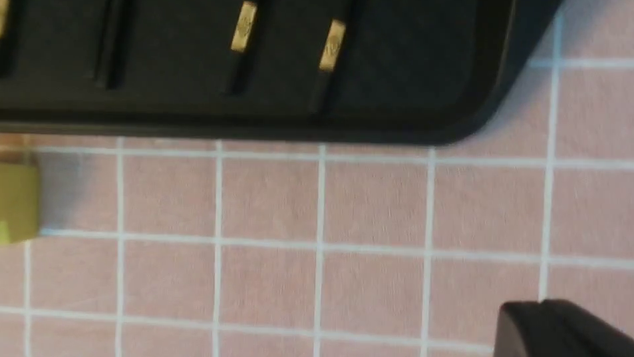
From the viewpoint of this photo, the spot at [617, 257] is 27.6 cm away.
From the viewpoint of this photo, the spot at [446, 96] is 27.6 cm away.
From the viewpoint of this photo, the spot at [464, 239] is 28.3 cm away.
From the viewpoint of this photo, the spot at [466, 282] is 28.4 cm away.
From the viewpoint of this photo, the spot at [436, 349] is 28.8 cm away.
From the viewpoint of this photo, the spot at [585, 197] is 27.6 cm away.
